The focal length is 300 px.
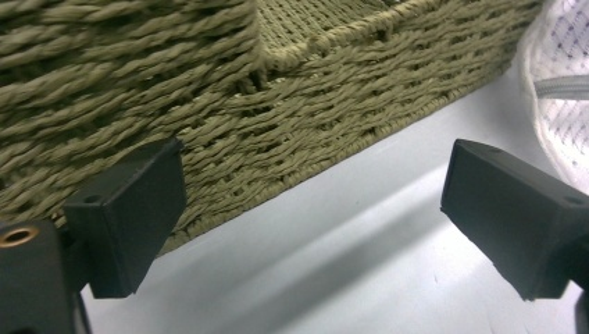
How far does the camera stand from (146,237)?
0.073m

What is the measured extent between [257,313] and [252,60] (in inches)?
3.62

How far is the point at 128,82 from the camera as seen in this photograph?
0.083 metres

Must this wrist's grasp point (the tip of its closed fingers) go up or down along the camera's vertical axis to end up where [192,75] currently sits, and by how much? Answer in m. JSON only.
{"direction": "up", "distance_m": 0.023}

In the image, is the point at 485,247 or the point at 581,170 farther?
the point at 581,170

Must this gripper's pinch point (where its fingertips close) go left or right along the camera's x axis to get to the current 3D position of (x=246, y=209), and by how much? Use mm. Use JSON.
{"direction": "left", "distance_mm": 27}

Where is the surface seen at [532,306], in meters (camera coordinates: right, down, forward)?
(0.089, 0.052, 0.112)

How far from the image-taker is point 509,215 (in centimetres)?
7.2

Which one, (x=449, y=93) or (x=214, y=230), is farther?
(x=449, y=93)

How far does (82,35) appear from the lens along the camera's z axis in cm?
7.1

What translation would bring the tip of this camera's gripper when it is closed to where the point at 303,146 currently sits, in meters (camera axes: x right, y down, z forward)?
(-0.001, -0.005, 0.029)

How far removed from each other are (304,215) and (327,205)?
0.012 m

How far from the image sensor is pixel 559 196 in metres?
0.064

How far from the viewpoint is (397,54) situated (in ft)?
0.432

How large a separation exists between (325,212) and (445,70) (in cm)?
9.9

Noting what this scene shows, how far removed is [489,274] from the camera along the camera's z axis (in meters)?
0.120

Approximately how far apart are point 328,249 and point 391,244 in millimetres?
27

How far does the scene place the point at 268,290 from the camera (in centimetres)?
12.0

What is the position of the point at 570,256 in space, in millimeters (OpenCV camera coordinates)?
(58, 19, 63)

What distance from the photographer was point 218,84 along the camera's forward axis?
3.84 inches

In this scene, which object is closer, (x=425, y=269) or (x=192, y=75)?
(x=192, y=75)

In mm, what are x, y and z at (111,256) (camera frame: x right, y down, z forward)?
(-39, 19, 63)

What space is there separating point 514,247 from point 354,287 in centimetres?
6.3

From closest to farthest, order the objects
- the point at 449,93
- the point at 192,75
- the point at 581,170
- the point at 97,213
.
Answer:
the point at 97,213
the point at 192,75
the point at 581,170
the point at 449,93

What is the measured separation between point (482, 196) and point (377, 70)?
0.072m

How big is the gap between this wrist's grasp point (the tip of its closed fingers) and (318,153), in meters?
0.039

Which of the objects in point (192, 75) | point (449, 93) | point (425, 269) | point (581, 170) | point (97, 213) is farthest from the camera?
point (449, 93)
